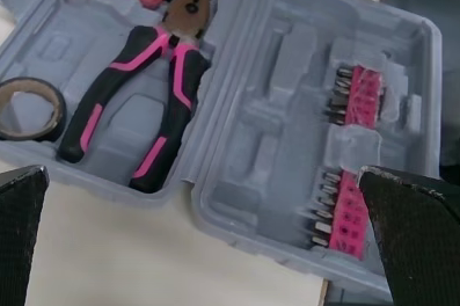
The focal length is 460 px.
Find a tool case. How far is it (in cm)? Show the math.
Pixel: (261, 140)
Endpoints: (15, 30), (437, 171)
Size in the image = √((437 - 15)² + (171 - 30)²) = 445 px
Physical size ≈ 24.9 cm
Distance = focal length · physical size / size in the image = 460 · 24.9 / 445 = 25.7 cm
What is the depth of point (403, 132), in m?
0.26
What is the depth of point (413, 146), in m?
0.26
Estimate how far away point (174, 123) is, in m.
0.24
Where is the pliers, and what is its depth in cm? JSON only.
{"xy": [181, 28], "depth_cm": 28.0}
